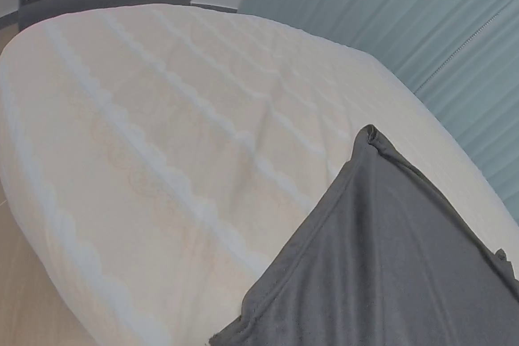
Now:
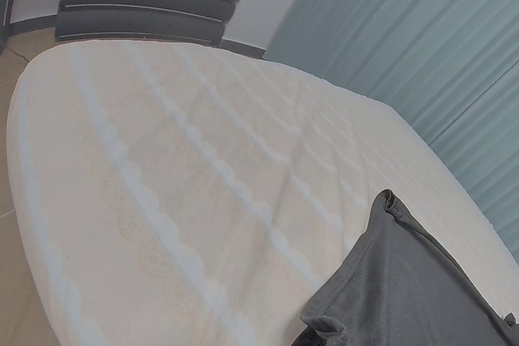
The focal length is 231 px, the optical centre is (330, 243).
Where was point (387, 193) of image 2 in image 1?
[370, 127]
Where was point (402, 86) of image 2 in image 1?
[383, 35]
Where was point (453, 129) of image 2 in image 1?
[438, 76]
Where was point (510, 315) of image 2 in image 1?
[501, 251]
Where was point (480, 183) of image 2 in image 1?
[468, 130]
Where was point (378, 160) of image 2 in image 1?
[360, 101]
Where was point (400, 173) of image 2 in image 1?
[382, 112]
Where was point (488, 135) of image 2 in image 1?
[475, 82]
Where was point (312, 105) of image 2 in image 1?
[288, 51]
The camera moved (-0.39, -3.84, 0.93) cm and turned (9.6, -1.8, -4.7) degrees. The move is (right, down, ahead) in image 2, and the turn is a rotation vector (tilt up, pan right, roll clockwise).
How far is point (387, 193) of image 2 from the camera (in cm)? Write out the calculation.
Same point in image 1: (370, 127)
Lens distortion: too large to triangulate
Estimated depth ~ 35.1 cm
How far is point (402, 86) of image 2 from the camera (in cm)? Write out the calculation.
Same point in image 1: (383, 35)
Lens distortion: too large to triangulate
Estimated depth ~ 134.3 cm
